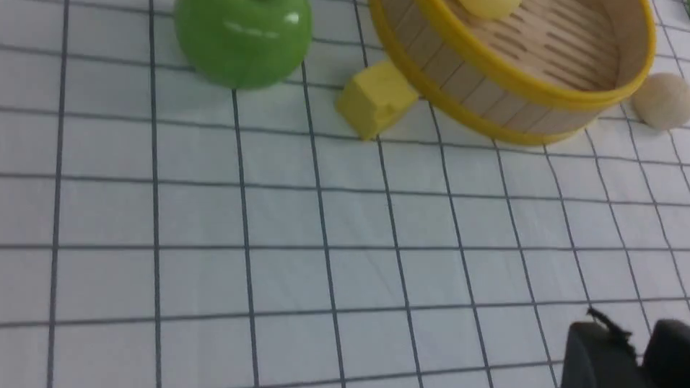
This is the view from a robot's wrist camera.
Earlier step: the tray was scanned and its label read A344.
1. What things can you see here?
Basket, green rounded object, yellow block, pale rounded object, dark gripper
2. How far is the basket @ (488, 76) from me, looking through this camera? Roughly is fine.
Looks like 42 cm.
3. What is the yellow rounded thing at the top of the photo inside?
The basket
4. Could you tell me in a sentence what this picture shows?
A white surface with a dark grid holds a yellow-rimmed basket, a shiny green rounded object and a small yellow block, with part of a dark gripper in the lower right corner.
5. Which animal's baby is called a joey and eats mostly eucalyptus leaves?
The koala
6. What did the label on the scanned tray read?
A344
